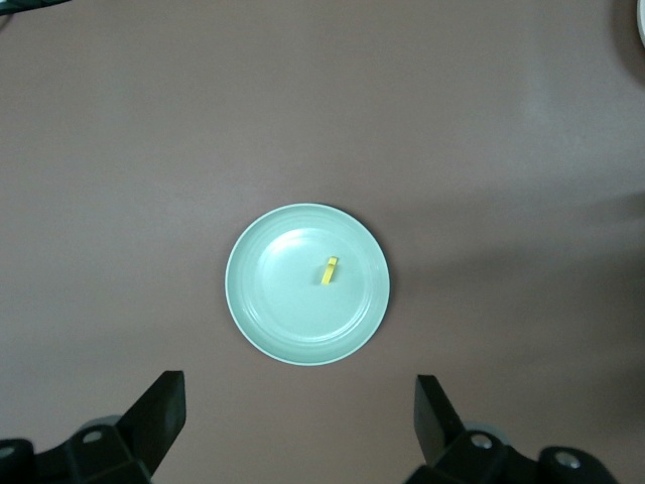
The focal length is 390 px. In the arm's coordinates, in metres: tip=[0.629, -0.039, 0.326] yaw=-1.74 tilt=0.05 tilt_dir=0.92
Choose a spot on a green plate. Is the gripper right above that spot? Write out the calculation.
Green plate: at (300, 320)
Spot straight below the gripper: (329, 280)
Error right in the image: about -0.039 m
Error up in the image: about -0.052 m
Image right, in the arm's axes = (cos(yaw), sin(yaw)) = (cos(-1.74), sin(-1.74)) = (-0.168, -0.986)
Image up, in the arm's axes = (-sin(yaw), cos(yaw)) = (0.986, -0.168)
Move = error right * image right + error up * image up = -0.039 * (-0.168, -0.986) + (-0.052) * (0.986, -0.168) = (-0.045, 0.047) m
Target = tip + move = (0.629, -0.039) + (-0.045, 0.047) = (0.584, 0.008) m
Distance to move = sqrt((-0.045)^2 + 0.047^2) = 0.065 m
Lined up (within 0.02 m)? 0.065 >= 0.02, so no
